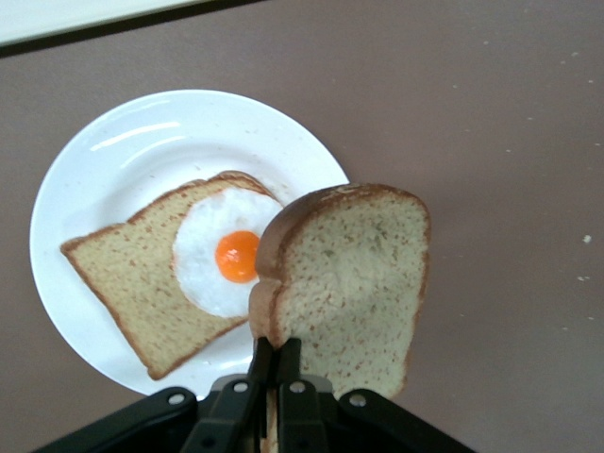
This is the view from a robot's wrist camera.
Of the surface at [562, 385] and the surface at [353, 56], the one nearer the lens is the surface at [353, 56].
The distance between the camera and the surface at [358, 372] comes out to 0.193 m.
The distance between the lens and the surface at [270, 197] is 0.255 m.
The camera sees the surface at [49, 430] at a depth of 0.300 m.
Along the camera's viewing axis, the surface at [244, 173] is 0.264 m out.
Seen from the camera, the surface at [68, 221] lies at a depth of 0.240 m.
